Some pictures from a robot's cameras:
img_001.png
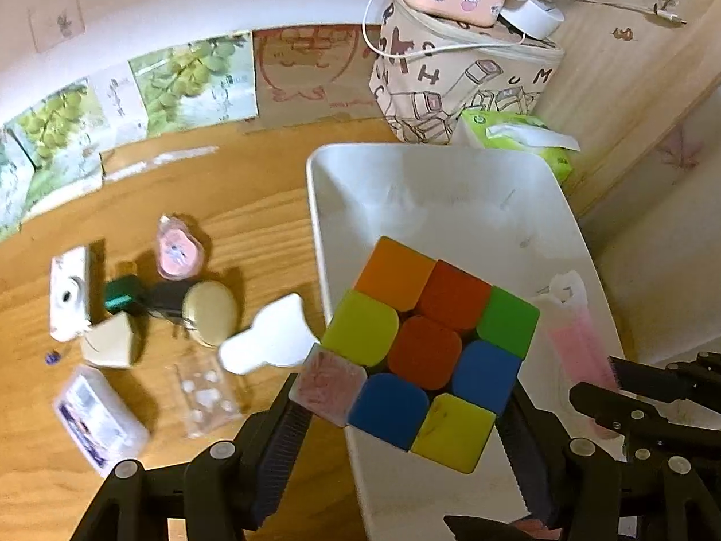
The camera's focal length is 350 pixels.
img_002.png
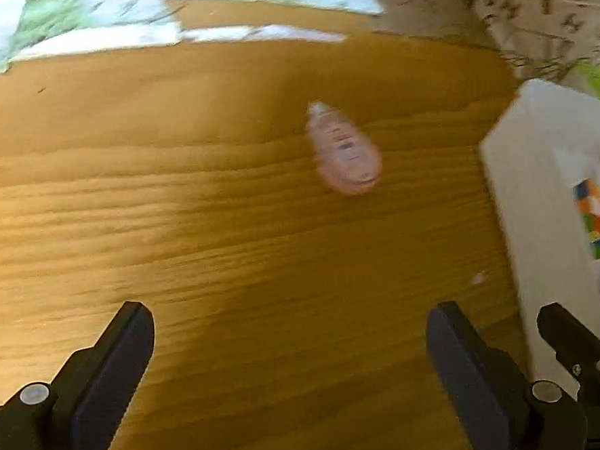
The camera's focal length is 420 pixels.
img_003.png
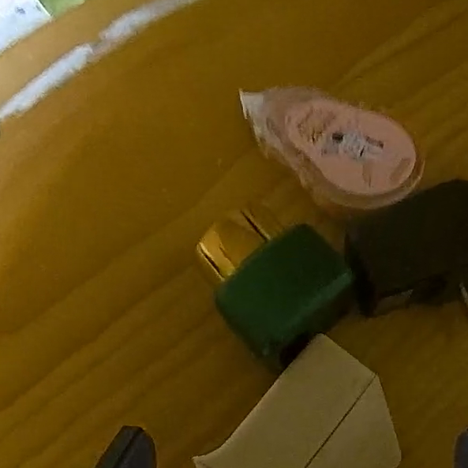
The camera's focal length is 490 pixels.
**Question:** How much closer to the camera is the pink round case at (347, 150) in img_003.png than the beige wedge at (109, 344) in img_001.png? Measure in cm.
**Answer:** 5.6 centimeters

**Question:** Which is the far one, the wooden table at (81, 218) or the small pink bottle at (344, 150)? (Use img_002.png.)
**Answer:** the small pink bottle

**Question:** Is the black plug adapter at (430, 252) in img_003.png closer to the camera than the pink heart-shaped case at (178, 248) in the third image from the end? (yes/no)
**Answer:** yes

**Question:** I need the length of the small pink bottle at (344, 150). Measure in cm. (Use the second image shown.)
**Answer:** 6.8 centimeters

